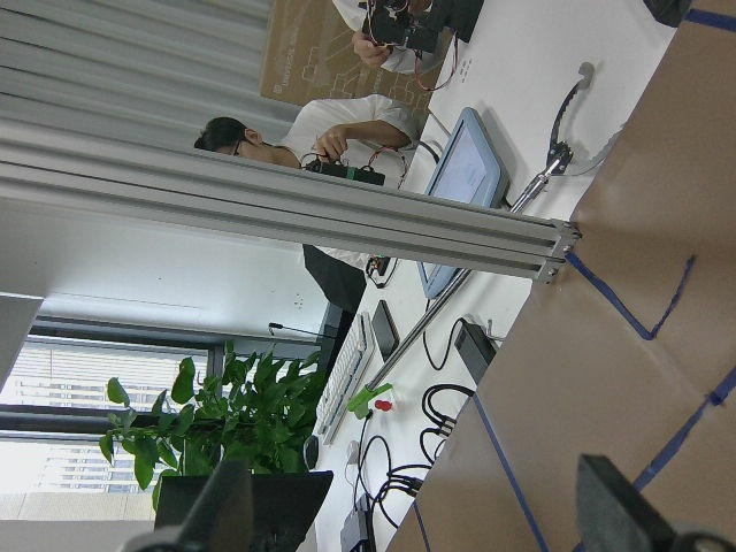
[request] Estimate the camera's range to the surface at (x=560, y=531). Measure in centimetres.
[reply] Around 53.2 cm.
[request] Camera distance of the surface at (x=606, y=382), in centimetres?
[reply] 50.1 cm.
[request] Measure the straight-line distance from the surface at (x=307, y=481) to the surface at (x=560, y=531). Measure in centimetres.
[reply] About 59.7 cm, straight-line.
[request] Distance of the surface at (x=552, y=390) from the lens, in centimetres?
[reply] About 56.9 cm.
